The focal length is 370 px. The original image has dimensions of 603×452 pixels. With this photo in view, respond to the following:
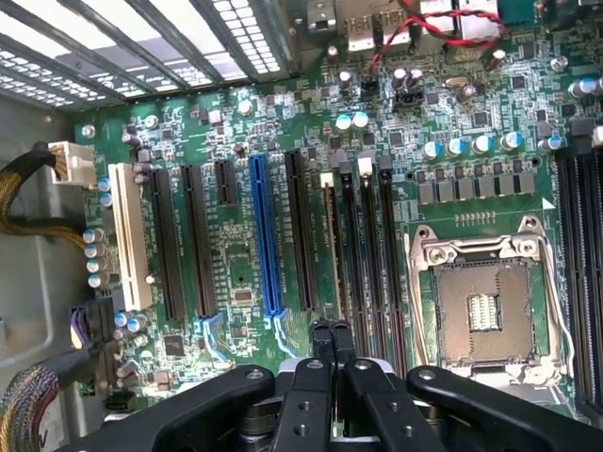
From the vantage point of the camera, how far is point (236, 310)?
0.222 meters

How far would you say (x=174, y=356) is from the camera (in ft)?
0.751

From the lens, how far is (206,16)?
0.453 ft

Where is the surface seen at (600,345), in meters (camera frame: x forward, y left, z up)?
(0.192, -0.157, -0.060)

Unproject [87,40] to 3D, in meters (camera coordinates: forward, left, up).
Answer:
(0.150, 0.087, 0.078)

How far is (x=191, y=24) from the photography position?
0.483ft

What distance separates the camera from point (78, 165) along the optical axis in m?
0.209

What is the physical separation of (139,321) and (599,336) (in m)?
0.256

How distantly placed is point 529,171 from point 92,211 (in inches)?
10.05

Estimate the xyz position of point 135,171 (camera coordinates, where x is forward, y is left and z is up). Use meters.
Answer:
(0.214, 0.096, 0.034)

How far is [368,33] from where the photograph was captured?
189mm

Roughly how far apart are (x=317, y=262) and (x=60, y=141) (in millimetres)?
173

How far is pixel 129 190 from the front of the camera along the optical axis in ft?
0.702

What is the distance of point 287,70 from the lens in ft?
0.654

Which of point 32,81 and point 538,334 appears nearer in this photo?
point 32,81

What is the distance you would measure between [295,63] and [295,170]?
57 mm

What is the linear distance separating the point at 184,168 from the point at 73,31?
84mm

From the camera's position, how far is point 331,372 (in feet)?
0.351

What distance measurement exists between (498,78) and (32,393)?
270 mm

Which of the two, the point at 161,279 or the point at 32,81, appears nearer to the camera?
the point at 32,81
